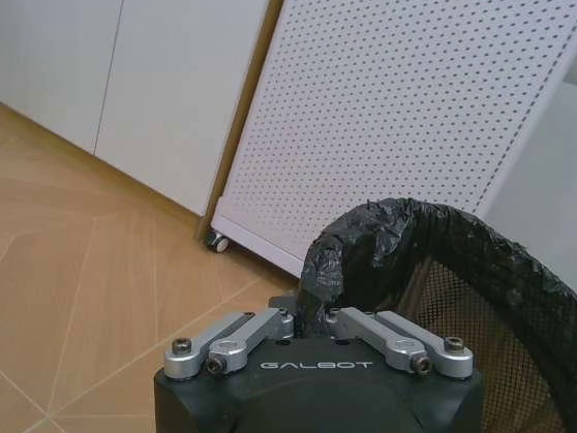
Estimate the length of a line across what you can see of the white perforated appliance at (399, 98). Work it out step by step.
Physical size ≈ 54.0 cm
Endpoints: (267, 55), (526, 140)
Size in pixels = √((526 − 267)² + (140 − 55)²) = 273 px
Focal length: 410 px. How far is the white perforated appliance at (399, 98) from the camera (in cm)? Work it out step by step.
Distance = focal length × physical size ÷ size in pixels = 410 × 54.0 ÷ 273 = 81.1 cm
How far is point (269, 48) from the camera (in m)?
0.90
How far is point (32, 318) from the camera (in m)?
0.65
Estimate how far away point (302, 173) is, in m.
0.91
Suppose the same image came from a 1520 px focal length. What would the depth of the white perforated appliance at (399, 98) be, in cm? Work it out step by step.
Distance = focal length × physical size ÷ size in pixels = 1520 × 54.0 ÷ 273 = 300.7 cm
